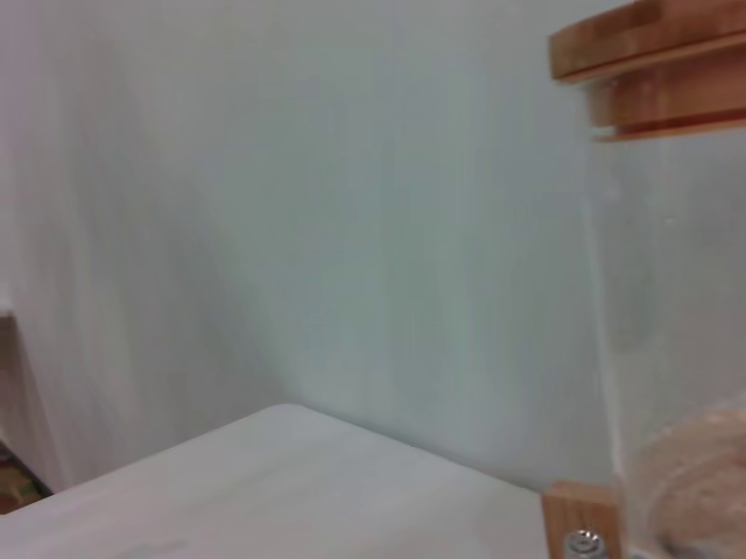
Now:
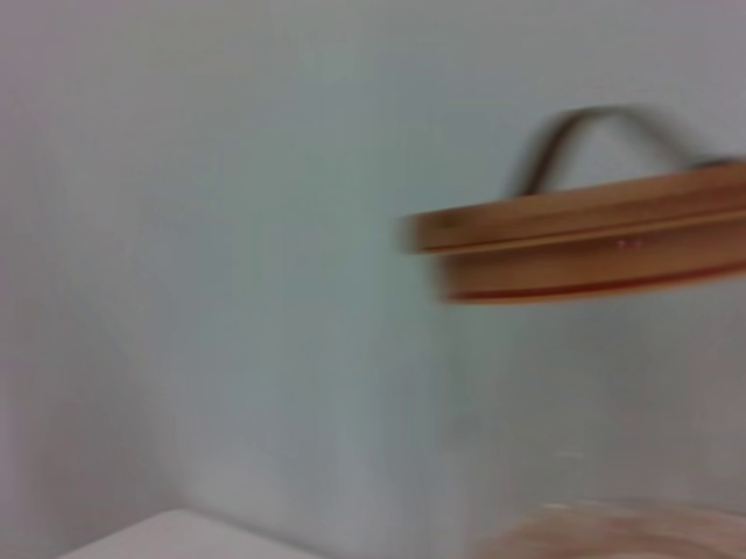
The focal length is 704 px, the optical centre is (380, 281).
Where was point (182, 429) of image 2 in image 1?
[271, 325]
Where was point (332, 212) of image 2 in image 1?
[427, 88]
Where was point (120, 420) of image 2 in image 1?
[212, 317]
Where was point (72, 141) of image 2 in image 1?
[152, 29]
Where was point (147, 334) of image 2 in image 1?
[234, 231]
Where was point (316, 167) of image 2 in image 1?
[409, 36]
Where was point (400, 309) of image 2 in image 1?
[502, 194]
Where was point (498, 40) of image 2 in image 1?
out of view
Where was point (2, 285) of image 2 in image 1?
[94, 185]
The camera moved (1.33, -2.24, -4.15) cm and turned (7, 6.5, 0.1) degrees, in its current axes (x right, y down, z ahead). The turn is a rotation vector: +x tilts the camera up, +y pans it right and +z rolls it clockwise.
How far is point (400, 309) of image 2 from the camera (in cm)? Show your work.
In image 1: (502, 194)
Lens distortion: small
With the camera's turn undone = (502, 194) rotated by (-7, -6.5, -0.1) degrees = (420, 281)
Parallax in y = 281 - 309 = -28 px
Pixels from centre = 281 - 281 = 0 px
Depth = (focal length * move down - pixels from centre * move ahead) / parallax = (704 * (-2.24) - 0 * (-4.15)) / (-28) = (-1576.96 - 0) / (-28) = -1576.96 / (-28) = 56.3 cm
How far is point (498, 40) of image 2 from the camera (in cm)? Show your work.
In image 1: out of view, so can't triangulate
Estimated depth ≈ 45.6 cm
